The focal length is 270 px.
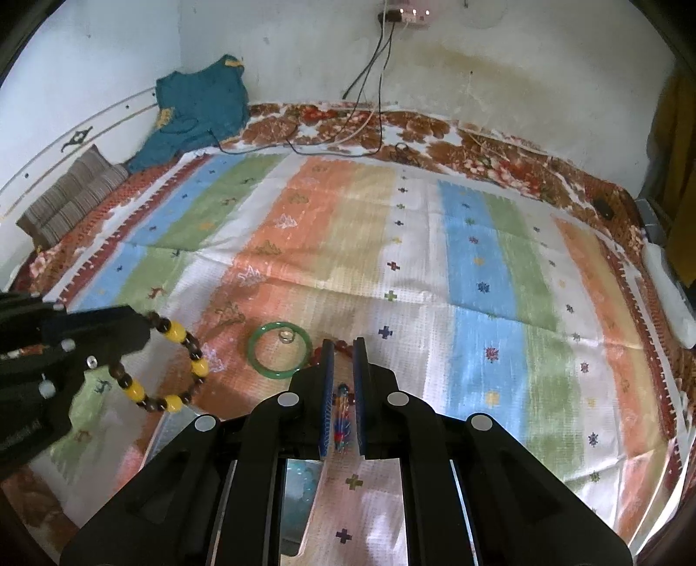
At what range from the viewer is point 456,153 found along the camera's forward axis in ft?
2.226

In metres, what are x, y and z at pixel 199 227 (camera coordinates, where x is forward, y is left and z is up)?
(0.422, 0.266, 0.103)

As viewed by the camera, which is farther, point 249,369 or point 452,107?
point 452,107

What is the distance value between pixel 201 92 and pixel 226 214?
0.739 metres

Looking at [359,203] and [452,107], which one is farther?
[452,107]

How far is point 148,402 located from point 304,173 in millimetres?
542

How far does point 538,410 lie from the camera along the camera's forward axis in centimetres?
24.1

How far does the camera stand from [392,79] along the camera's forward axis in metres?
0.717

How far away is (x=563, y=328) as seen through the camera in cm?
32.2

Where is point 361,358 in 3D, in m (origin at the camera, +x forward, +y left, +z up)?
(0.105, -0.006, -0.030)

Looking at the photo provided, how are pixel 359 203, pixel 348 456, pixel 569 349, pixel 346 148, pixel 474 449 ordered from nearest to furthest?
pixel 474 449, pixel 348 456, pixel 569 349, pixel 359 203, pixel 346 148

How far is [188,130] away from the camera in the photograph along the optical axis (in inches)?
25.73

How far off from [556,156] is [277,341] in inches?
43.04

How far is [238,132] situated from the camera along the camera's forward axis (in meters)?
0.732

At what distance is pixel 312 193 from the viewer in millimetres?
499

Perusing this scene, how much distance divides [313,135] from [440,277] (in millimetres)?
593

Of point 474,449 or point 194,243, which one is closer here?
point 474,449

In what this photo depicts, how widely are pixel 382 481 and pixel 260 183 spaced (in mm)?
554

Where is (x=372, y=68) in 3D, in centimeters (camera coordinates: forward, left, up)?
(70.1, -8.8, 74.9)

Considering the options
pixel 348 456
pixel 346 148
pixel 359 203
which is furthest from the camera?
pixel 346 148

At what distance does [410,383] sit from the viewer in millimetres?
268

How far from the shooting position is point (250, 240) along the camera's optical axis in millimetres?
404

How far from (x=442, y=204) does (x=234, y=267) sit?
16.21 inches
